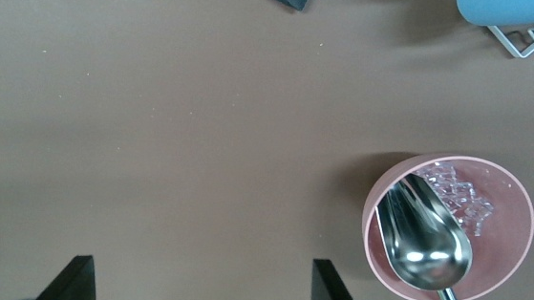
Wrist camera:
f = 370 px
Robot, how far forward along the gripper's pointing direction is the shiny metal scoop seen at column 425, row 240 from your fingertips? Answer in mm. 277 millimetres
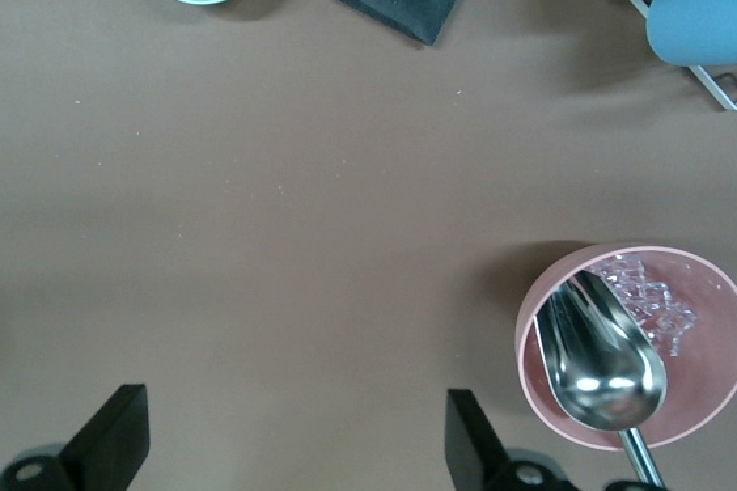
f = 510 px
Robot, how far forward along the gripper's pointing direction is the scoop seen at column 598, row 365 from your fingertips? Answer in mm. 275 millimetres
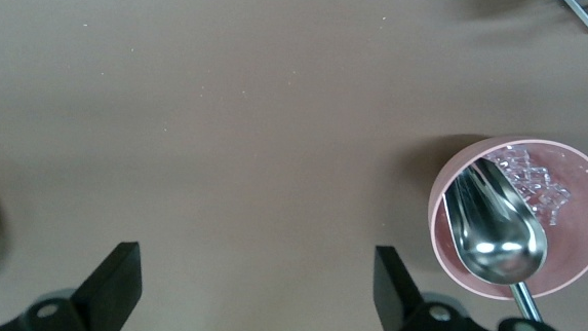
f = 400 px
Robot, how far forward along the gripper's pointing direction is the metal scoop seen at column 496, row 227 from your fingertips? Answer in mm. 279 millimetres
